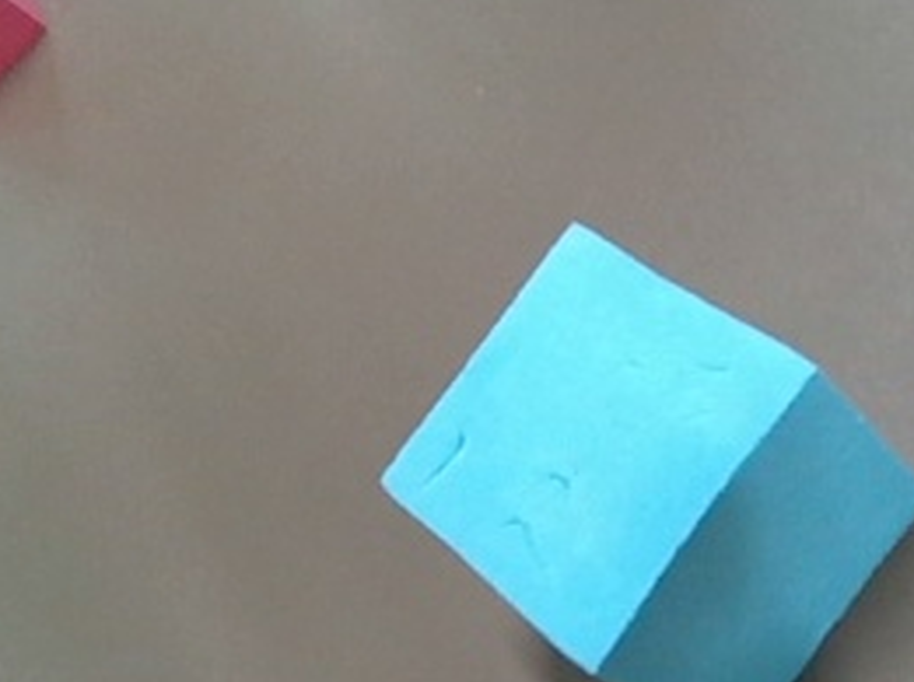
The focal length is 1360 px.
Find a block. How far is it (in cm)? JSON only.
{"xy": [639, 463], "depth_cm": 21.8}
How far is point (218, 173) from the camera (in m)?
0.41
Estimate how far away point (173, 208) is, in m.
0.41
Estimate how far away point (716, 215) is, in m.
0.31
